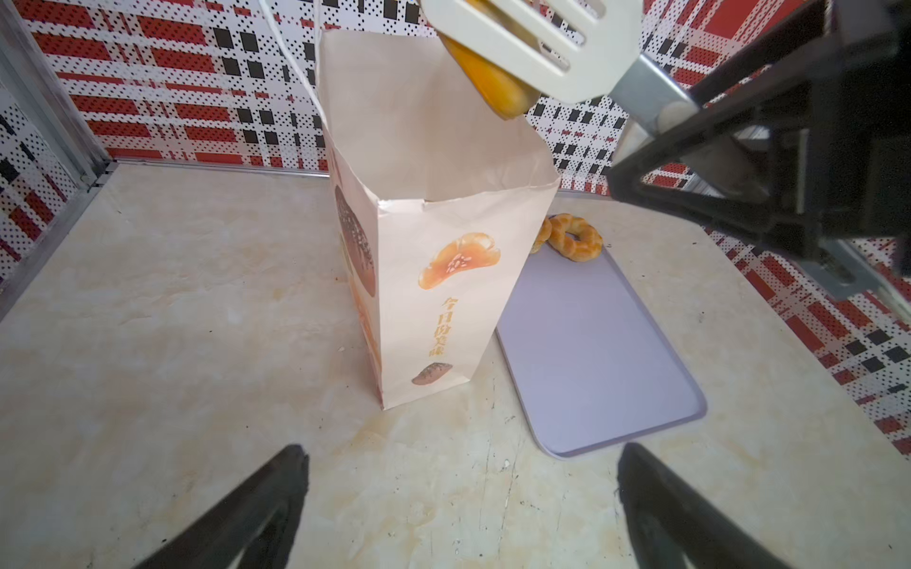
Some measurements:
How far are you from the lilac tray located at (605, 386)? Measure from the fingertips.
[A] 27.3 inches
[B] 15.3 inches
B
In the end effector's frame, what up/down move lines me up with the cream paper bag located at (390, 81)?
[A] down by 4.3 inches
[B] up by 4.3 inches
B
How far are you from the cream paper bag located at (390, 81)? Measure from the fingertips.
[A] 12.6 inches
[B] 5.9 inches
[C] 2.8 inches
A
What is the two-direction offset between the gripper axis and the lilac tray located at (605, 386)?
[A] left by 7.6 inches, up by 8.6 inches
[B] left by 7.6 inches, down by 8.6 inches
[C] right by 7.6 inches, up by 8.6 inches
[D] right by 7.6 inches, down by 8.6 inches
D
